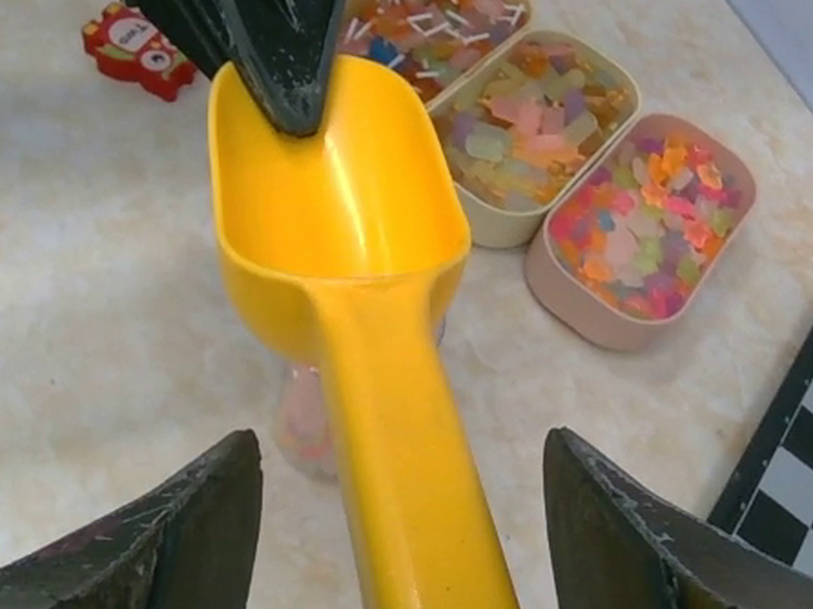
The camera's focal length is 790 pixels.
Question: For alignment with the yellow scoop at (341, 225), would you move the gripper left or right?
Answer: left

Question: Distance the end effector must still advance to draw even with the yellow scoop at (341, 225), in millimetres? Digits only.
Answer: 83

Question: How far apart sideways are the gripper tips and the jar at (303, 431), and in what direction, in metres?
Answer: left: 0.056

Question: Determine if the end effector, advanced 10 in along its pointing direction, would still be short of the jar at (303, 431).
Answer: no

